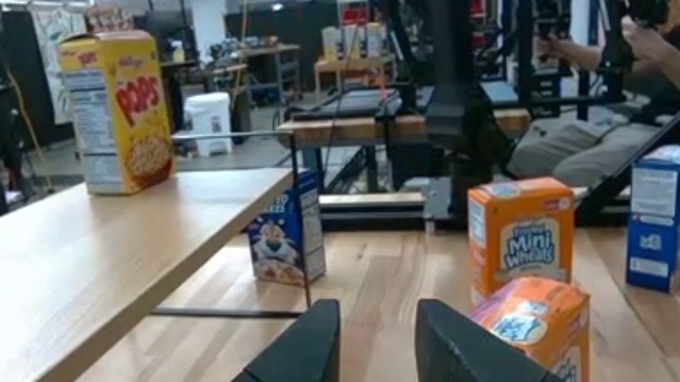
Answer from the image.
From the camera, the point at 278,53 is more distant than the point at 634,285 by 153.4 in.
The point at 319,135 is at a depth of 70.9 in.
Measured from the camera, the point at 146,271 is 11.6 in away.
